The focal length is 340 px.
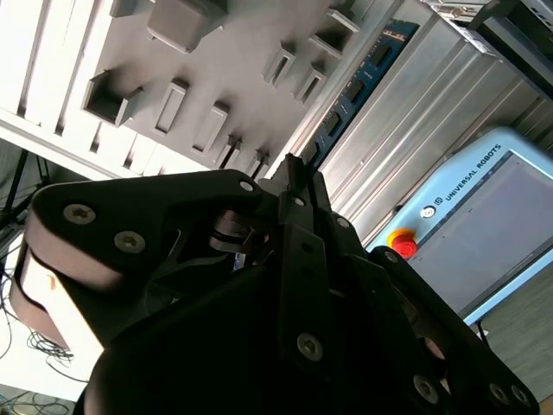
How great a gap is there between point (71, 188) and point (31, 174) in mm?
1414

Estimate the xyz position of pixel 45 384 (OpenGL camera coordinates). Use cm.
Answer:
(-123.0, -95.9, -180.9)

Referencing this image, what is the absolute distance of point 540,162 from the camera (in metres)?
0.374

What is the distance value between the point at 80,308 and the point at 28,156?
1.381 m

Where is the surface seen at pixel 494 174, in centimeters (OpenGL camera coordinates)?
(25.0, 3.5, -38.7)

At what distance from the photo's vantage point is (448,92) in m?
0.367

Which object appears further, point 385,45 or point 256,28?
point 256,28

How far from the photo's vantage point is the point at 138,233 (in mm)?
79

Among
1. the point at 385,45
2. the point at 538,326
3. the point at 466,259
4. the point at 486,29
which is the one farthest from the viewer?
the point at 538,326

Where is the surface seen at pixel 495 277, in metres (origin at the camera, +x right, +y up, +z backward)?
(0.312, -0.104, -0.481)

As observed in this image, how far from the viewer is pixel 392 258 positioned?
4.95 inches

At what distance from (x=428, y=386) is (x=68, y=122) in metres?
0.421

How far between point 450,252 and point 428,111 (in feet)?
0.624

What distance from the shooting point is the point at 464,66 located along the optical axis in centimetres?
35.2

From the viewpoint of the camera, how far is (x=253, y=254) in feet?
0.379

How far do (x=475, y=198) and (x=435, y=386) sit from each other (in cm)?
39.4

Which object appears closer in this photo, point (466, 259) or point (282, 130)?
point (282, 130)

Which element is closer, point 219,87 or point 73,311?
point 73,311

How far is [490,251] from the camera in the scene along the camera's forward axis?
0.452 meters

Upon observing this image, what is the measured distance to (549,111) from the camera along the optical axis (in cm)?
38.0

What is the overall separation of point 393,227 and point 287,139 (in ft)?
0.558

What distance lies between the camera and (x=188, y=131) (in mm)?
376

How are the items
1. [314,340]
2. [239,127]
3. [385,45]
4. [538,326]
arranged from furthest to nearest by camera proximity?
[538,326] → [239,127] → [385,45] → [314,340]
